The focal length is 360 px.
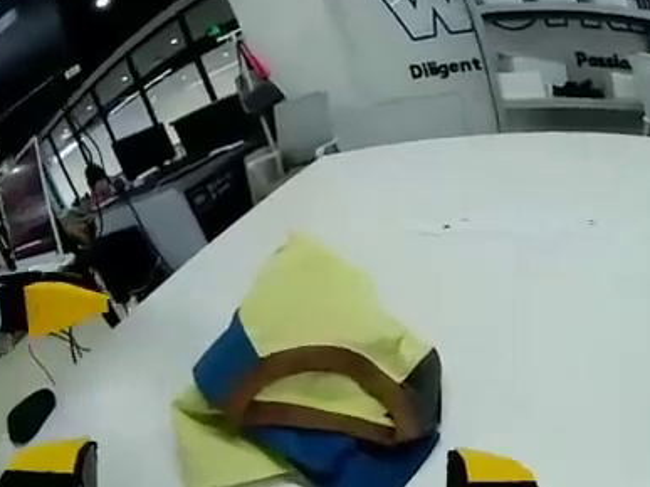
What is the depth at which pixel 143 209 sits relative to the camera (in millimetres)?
2205

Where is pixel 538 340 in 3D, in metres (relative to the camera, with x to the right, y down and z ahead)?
(0.198, 0.078, 0.273)

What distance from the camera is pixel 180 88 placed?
3611 millimetres

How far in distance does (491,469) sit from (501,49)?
271.0cm

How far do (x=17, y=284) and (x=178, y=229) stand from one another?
2211 mm

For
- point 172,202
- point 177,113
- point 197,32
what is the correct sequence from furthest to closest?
point 177,113 > point 197,32 > point 172,202

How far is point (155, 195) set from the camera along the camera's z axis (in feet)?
6.926

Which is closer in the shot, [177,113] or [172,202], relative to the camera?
[172,202]

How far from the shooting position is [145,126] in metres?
4.031

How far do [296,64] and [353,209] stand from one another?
2.154 metres

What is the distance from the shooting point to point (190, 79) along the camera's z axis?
3.517 m

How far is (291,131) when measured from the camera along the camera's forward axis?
2402mm

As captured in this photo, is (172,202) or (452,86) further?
(452,86)

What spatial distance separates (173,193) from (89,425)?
195.3cm

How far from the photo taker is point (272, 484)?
217 mm

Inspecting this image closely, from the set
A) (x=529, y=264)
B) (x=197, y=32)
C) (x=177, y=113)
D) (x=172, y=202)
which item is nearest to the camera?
(x=529, y=264)

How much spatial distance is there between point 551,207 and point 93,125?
5.630 m

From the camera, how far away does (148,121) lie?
156.31 inches

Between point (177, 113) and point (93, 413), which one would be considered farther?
point (177, 113)

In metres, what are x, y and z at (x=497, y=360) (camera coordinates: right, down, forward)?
(0.153, 0.093, 0.270)

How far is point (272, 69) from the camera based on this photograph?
2.467 meters

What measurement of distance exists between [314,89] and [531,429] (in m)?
2.588

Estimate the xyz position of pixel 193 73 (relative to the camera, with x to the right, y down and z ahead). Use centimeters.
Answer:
(-136.1, -196.1, 345.8)
